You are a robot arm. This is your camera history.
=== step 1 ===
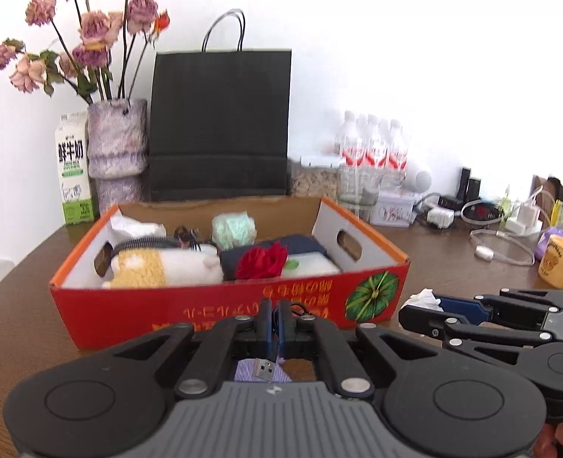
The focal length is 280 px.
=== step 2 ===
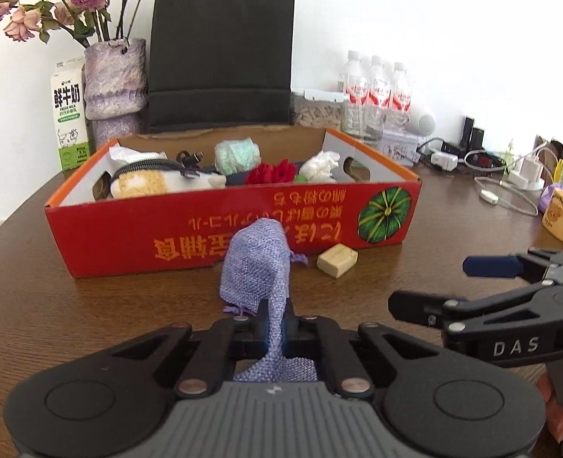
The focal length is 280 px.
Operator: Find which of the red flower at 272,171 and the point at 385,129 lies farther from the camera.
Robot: point at 385,129
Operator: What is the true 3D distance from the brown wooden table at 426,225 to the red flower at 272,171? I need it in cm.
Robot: 20.6
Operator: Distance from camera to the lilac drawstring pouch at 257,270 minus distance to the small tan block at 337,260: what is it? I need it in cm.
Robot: -7.1
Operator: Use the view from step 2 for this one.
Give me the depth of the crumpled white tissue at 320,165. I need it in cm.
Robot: 27.6
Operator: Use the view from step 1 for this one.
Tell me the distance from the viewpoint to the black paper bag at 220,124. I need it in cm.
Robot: 46.4
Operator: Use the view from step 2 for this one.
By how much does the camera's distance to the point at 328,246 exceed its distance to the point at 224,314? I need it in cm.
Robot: 6.4
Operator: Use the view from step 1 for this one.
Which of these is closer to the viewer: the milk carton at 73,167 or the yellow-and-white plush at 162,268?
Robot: yellow-and-white plush
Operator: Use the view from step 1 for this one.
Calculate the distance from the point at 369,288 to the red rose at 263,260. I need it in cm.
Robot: 10.4
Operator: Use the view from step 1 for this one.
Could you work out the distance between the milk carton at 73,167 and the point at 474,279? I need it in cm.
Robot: 76.3
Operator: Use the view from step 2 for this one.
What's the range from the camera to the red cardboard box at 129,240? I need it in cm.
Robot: 18.7
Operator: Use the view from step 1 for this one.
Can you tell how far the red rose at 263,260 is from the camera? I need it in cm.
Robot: 26.6
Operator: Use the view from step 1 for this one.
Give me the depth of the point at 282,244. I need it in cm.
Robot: 36.3
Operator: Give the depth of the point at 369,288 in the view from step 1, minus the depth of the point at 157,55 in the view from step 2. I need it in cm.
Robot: -13.9
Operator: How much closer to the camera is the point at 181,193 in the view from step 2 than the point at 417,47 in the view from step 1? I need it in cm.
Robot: 37.4
